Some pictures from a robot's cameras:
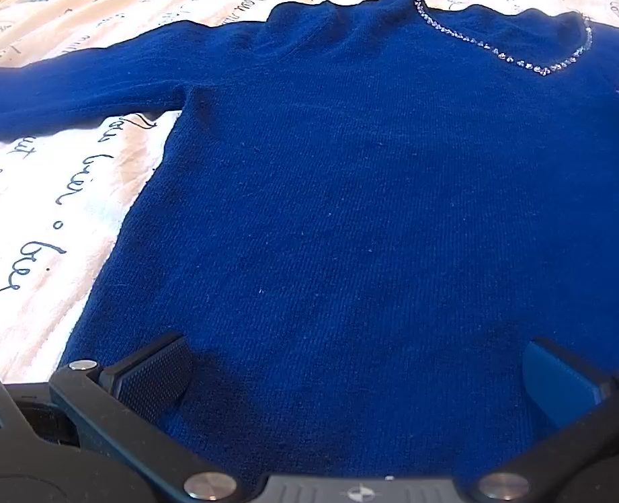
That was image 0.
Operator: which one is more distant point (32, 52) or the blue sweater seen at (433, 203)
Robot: point (32, 52)
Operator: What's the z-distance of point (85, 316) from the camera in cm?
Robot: 16.4 cm
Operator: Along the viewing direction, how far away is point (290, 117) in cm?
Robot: 25.6 cm
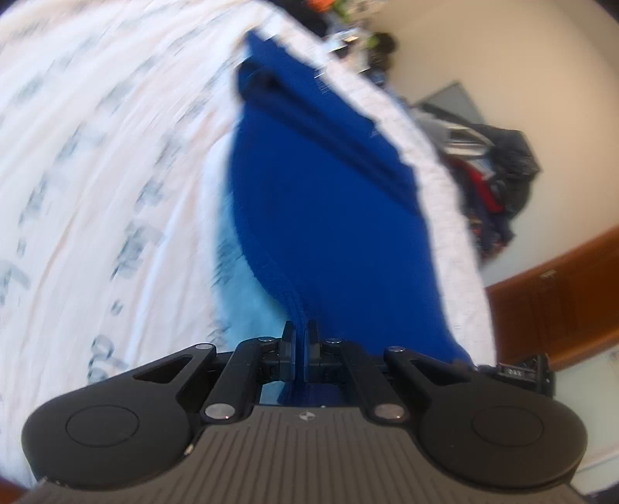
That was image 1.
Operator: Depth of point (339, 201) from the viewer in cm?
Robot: 32.6 cm
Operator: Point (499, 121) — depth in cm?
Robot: 187.6 cm
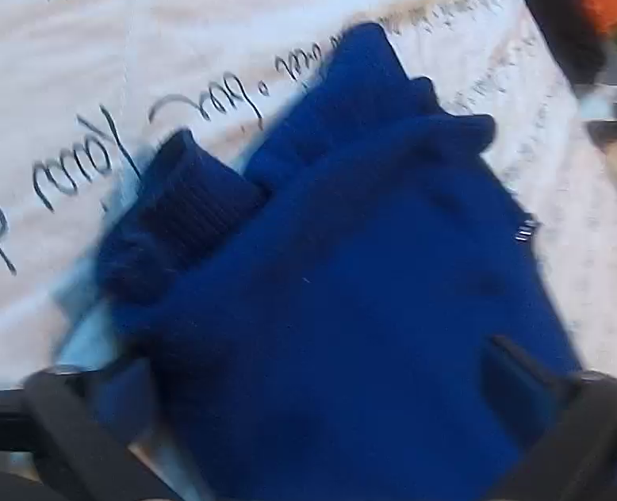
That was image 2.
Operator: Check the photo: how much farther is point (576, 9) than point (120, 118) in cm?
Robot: 60.1 cm
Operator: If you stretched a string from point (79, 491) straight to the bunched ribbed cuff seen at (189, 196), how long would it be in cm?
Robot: 10.4 cm
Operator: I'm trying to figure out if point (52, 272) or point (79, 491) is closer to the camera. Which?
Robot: point (79, 491)
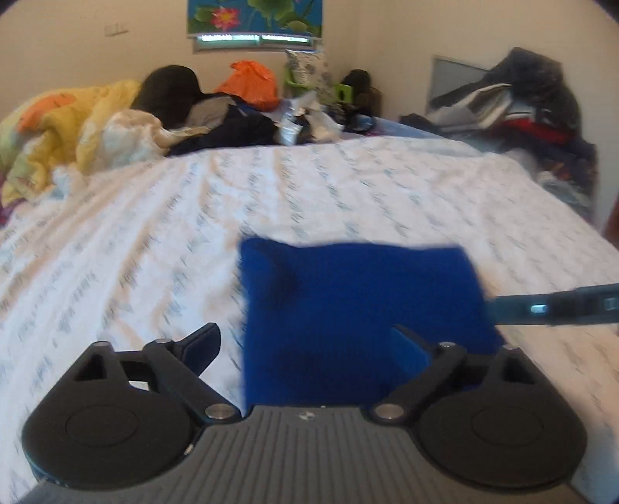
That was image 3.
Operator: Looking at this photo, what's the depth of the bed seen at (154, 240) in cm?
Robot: 34.3 cm
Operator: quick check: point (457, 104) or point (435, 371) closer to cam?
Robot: point (435, 371)
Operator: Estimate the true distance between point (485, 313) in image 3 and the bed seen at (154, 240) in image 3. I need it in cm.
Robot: 38.5 cm
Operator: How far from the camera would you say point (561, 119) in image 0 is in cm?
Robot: 25.0 cm
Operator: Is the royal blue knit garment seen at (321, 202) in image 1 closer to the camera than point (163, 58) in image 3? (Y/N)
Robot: Y
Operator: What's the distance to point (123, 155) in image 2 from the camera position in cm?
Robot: 16.9 cm
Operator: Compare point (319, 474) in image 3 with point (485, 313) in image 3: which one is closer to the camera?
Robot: point (319, 474) in image 3
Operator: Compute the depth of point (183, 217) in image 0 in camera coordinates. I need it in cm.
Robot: 20.2 cm
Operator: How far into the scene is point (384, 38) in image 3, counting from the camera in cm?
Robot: 217.1 cm
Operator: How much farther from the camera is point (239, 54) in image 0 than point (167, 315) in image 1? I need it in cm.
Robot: 18.0 cm
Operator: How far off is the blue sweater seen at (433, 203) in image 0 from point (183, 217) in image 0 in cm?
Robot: 10.4 cm
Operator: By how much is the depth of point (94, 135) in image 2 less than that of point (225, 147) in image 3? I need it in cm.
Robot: 52.3 cm
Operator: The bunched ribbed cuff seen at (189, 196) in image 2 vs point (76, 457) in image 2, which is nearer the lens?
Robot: point (76, 457) in image 2
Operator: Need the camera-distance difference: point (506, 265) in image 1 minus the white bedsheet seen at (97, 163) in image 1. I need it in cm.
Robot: 188.8 cm
